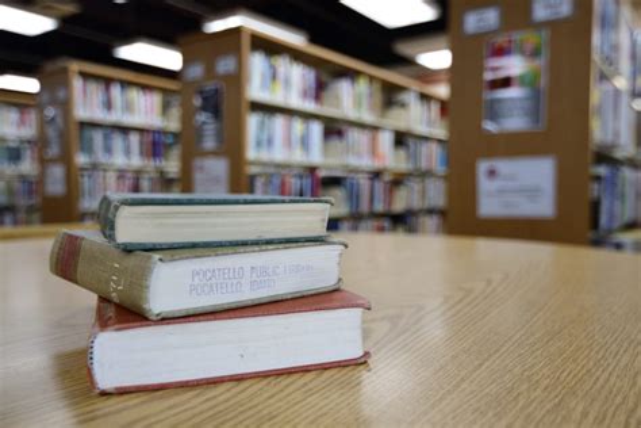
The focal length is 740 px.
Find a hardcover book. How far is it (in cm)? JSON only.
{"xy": [194, 274], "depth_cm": 37.4}
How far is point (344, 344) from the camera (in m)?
0.400
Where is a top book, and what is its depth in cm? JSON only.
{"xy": [210, 218], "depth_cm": 39.6}
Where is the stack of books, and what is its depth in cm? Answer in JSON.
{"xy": [210, 289], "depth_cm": 38.0}
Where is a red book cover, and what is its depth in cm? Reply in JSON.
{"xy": [304, 304], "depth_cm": 39.8}
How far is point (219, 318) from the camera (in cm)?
37.1
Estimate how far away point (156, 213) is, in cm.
37.8
